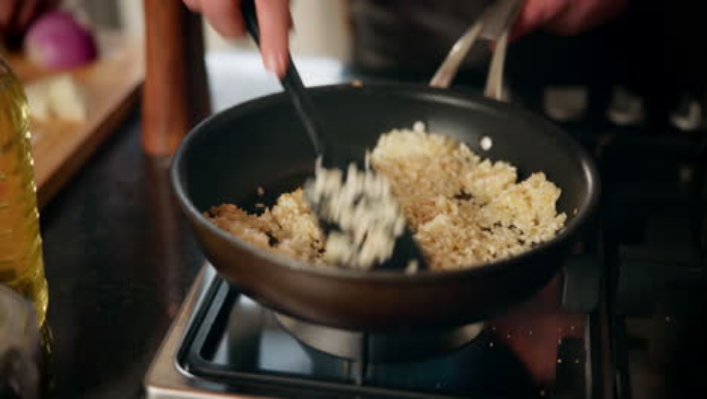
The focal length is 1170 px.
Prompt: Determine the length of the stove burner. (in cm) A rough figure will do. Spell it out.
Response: Twelve centimetres

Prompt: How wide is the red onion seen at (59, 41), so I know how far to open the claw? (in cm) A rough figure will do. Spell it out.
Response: Seven centimetres

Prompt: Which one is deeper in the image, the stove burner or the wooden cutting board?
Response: The wooden cutting board

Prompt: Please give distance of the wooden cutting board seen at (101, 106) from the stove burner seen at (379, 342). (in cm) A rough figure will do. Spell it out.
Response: Forty centimetres

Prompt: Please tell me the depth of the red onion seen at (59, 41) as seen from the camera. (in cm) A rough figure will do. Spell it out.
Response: One hundred eight centimetres

